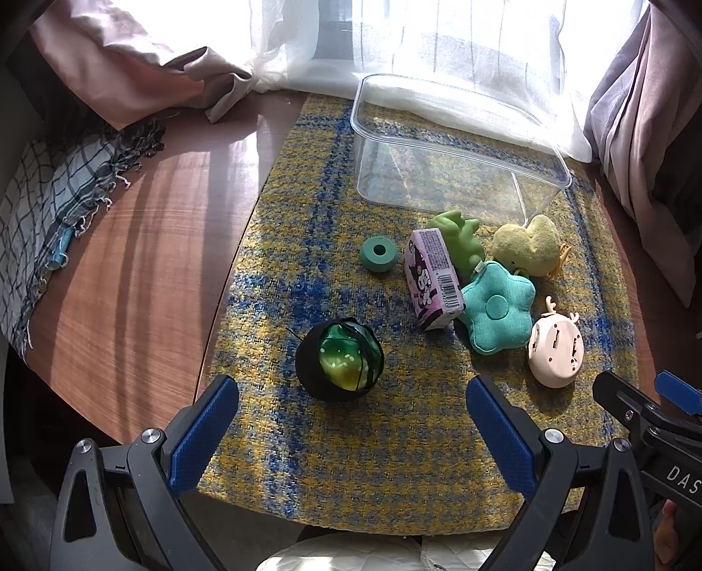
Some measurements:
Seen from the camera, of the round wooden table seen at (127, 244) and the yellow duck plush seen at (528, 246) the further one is the round wooden table.
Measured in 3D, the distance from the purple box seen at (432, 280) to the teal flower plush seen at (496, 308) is 0.06 metres.
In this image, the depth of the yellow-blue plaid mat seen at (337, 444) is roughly 0.19 metres.
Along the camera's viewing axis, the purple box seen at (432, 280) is 0.19 metres out.
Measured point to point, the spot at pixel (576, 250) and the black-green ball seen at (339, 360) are 0.30 metres apart.
